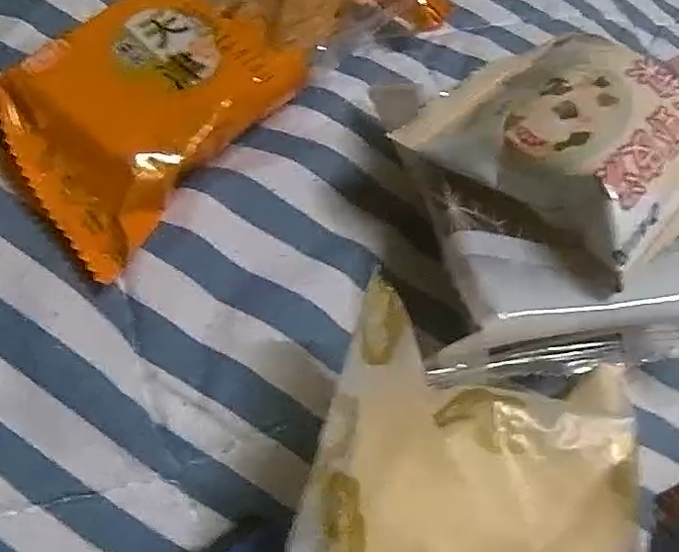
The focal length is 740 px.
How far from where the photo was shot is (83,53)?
16.2cm

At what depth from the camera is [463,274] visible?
6.13 inches

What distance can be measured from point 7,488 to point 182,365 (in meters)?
0.046

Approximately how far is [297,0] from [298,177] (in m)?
0.050

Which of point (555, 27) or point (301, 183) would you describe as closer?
point (301, 183)

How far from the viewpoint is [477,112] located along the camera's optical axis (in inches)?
6.65

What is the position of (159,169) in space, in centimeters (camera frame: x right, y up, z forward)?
(-4.0, 2.4, 15.8)

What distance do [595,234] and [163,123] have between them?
0.318 feet

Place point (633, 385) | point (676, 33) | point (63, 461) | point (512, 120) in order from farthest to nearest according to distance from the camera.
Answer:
1. point (676, 33)
2. point (633, 385)
3. point (512, 120)
4. point (63, 461)

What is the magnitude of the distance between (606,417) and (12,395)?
0.120 meters

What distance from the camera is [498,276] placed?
0.152 meters

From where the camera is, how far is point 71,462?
14.0cm

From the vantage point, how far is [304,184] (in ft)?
0.621

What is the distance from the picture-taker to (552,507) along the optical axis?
0.126 metres

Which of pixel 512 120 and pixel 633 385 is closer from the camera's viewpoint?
pixel 512 120

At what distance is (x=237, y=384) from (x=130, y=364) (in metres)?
0.024

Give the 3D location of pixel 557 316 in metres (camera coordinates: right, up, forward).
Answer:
(0.045, -0.008, 0.147)

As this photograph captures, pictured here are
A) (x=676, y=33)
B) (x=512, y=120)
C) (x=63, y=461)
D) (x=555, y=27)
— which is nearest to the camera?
(x=63, y=461)

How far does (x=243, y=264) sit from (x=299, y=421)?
40mm

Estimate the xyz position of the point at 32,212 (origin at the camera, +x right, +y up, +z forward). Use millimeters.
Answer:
(-71, 16, 161)

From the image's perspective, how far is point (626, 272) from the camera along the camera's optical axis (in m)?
0.146

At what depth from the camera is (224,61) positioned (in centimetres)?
17.4
